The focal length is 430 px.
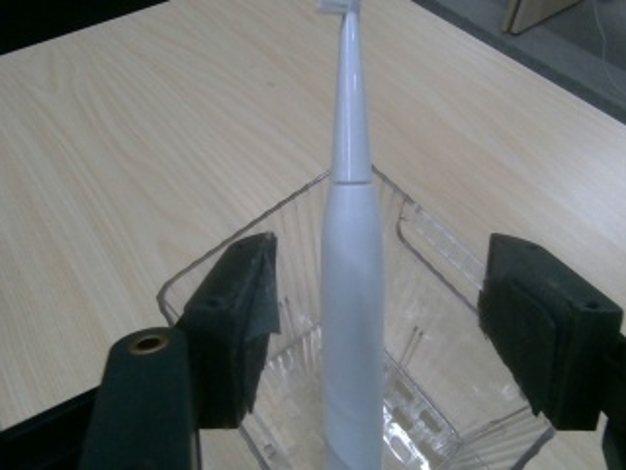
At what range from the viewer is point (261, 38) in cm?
42.0

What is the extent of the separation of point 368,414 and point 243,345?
3.82 inches

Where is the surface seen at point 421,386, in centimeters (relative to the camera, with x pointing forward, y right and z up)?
(22.5, 5.9, -8.2)

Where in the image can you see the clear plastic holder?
(296, 286)

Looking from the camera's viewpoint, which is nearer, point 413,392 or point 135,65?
point 413,392

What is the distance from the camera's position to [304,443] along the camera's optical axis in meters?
0.21

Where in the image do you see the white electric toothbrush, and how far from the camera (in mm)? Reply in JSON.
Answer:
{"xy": [349, 294], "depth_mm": 145}

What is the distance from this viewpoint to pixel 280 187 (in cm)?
31.1

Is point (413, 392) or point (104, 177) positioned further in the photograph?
point (104, 177)

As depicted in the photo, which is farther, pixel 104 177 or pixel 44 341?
pixel 104 177

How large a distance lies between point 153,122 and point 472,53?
0.990 feet

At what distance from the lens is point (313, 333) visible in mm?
245

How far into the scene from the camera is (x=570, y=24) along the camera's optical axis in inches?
67.60

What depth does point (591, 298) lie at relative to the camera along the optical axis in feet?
0.23

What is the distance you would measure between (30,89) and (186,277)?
0.34 metres

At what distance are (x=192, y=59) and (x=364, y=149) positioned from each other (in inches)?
12.61

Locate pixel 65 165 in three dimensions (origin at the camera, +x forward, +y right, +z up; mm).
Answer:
(327, -183, 52)

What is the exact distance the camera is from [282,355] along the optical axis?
0.24 m

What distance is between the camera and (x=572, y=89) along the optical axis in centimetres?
147.9
